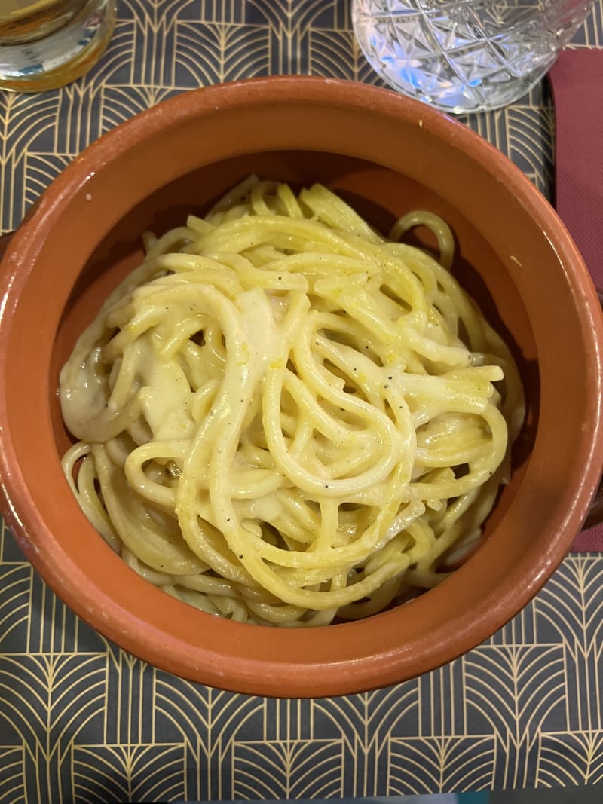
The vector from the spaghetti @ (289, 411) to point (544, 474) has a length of 2.9 inches.
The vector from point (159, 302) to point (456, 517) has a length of 4.2 inches.
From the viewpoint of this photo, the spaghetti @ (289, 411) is 12.4 inches away.
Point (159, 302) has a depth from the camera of 12.1 inches.
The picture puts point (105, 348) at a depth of 12.7 inches.
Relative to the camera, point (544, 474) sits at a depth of 11.8 inches.
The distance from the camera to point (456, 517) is 12.7 inches.
